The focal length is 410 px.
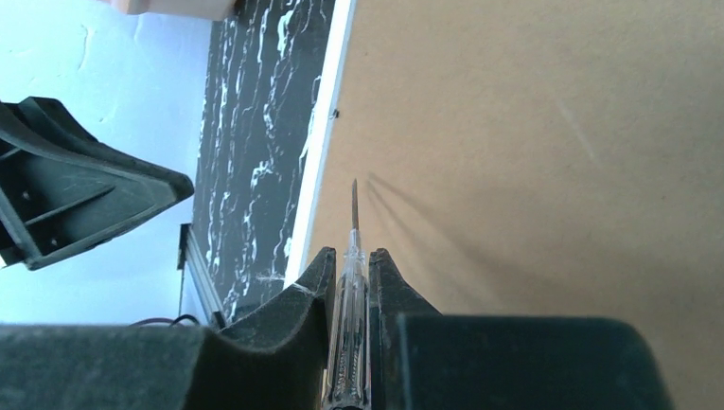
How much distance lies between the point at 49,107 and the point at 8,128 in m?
0.046

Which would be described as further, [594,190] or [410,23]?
[410,23]

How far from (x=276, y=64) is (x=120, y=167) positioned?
0.192 metres

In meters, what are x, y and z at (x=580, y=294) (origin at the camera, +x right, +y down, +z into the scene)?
(0.070, 0.029, 0.129)

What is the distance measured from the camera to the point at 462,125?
0.559 ft

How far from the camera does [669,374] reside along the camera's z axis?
10.8 cm

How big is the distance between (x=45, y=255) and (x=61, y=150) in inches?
2.34

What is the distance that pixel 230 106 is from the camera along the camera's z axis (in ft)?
1.662

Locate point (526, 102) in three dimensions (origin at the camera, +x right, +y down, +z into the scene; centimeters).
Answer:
(5.9, -3.7, 14.5)

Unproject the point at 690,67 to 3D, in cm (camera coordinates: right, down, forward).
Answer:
(8.7, -3.6, 10.5)

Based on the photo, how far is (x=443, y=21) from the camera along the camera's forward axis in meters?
0.179

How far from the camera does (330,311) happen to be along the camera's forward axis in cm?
11.3

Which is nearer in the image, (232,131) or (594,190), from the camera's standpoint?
(594,190)

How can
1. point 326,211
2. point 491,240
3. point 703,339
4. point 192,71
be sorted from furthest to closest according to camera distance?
point 192,71
point 326,211
point 491,240
point 703,339

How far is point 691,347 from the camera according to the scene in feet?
0.341

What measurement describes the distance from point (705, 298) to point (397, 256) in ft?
0.418

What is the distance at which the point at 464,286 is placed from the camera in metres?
0.170

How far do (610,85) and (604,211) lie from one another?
0.125 ft

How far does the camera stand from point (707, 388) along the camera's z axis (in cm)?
10.1

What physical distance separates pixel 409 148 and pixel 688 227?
4.64 inches

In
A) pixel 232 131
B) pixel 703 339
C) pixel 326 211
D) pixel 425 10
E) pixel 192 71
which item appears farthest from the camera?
pixel 192 71

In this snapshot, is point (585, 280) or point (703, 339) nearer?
point (703, 339)

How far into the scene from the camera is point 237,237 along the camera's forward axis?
49.1 cm
